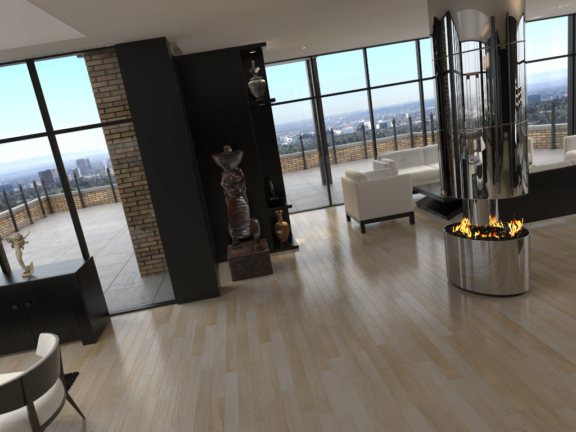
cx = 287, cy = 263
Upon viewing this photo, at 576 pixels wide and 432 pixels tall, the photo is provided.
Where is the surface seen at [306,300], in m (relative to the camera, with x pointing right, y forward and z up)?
(0.19, 5.08, -0.38)

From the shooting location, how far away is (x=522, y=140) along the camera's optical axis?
13.1 ft

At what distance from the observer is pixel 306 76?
8941mm

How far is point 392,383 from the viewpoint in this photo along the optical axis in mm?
3367

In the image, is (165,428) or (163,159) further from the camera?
(163,159)

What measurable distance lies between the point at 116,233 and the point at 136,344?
4.48ft

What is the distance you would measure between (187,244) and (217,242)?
1509 mm

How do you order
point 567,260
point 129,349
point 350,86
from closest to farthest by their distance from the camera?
point 129,349 < point 567,260 < point 350,86

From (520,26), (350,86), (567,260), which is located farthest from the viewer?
(350,86)

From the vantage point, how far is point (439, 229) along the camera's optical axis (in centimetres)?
684

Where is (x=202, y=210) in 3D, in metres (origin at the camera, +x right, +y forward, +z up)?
(-0.93, 5.41, 0.58)

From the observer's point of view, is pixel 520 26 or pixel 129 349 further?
pixel 129 349

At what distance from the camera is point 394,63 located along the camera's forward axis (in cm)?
905

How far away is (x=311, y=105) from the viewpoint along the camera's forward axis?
9.09 meters

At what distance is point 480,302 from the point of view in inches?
172

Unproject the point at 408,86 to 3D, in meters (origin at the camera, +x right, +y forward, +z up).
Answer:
(2.22, 9.18, 3.28)

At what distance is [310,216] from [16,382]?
6656 millimetres

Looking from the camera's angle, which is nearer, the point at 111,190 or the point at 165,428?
the point at 165,428

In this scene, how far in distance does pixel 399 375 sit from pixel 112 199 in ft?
11.6

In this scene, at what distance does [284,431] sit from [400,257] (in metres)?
3.36

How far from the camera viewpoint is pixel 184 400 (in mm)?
3590

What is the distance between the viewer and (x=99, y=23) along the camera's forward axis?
3.87m

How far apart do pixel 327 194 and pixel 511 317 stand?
19.5 ft
